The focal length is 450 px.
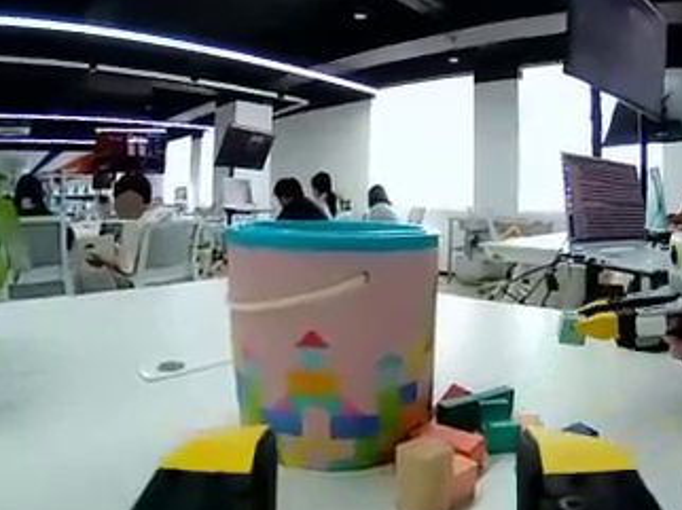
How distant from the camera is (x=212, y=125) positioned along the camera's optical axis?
19.590ft

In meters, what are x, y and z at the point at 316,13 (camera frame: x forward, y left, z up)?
(3.990, 0.290, 2.403)

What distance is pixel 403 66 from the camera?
526.2 cm

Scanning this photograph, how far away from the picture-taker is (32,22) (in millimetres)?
2784

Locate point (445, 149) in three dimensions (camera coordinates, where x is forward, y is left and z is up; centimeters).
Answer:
(522.6, -127.1, 129.5)

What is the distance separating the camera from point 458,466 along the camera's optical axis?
0.984 ft

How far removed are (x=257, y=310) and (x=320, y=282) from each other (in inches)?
2.39

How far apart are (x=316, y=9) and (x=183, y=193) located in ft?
9.99

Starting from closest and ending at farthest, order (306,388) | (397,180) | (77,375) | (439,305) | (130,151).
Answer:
(306,388), (77,375), (439,305), (130,151), (397,180)

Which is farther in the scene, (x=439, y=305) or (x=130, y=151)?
(x=130, y=151)

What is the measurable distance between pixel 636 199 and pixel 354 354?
1117 millimetres

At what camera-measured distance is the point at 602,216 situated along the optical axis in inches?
38.90

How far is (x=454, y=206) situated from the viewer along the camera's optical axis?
5.19 meters

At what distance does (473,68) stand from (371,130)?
5.440 feet

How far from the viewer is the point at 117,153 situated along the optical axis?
321.8 cm

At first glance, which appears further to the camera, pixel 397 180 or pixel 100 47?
pixel 397 180

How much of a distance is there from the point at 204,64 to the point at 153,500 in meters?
6.05

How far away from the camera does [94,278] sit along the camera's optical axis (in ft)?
8.85

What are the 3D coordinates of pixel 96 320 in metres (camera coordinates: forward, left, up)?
(0.769, 0.480, -0.130)

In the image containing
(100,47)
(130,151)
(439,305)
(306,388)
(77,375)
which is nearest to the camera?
(306,388)

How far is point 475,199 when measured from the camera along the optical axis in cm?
494.2

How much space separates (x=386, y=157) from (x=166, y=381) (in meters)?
5.52
